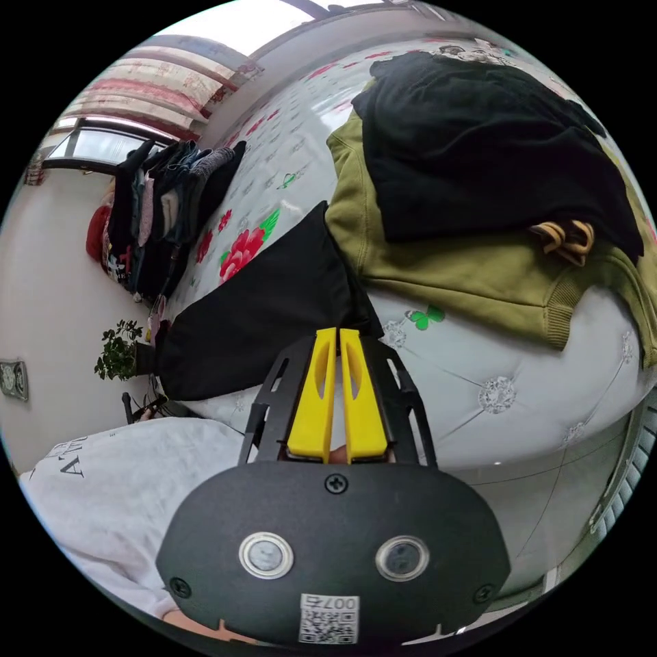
[INFO] pixel [309, 239] vs pixel [475, 479] nearer: Pixel [475, 479]
[INFO] d(pixel [309, 239], pixel [316, 222]): 23 mm
[INFO] how much farther pixel [235, 256] is than pixel [470, 315]: 212 mm
[INFO] farther from camera (pixel [316, 222] vs pixel [440, 289]): Pixel [316, 222]
[INFO] pixel [430, 193] z-depth: 124 mm
